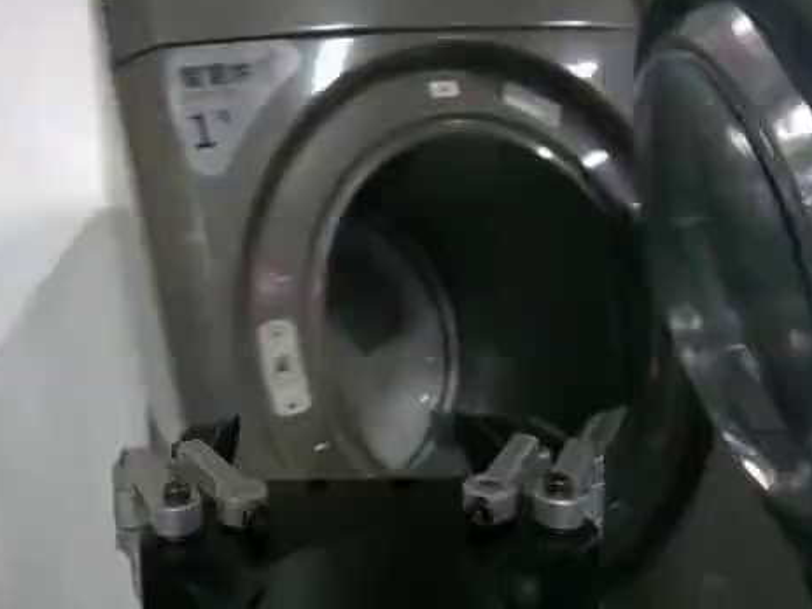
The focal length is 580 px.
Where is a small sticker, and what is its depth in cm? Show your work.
Position in the image: (280, 357)
Edges: (273, 321), (293, 415)
Size in the image = sqrt((293 - 273)^2 + (415 - 321)^2) = 96 px
Real size ≈ 8.4 cm
Depth = focal length * real size / size in the image = 580 * 8.4 / 96 = 50.8 cm
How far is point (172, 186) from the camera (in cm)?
51.5
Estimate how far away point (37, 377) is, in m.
1.172
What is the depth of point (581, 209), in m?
0.611
